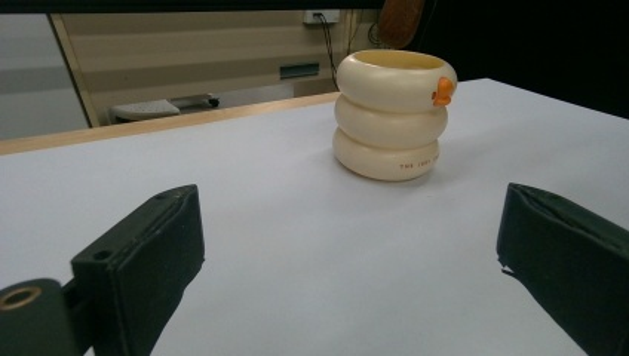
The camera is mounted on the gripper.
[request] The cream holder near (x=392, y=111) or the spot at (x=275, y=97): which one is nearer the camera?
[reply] the cream holder near (x=392, y=111)
